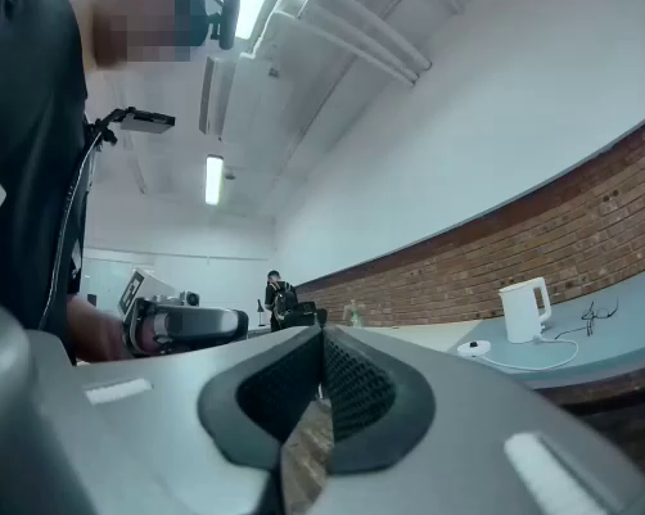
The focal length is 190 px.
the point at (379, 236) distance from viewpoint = 171.8 centimetres
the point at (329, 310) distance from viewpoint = 268.8 centimetres
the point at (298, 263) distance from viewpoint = 327.4 centimetres
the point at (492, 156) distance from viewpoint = 83.8 centimetres
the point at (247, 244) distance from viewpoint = 401.8 centimetres
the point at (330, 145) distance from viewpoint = 239.0 centimetres
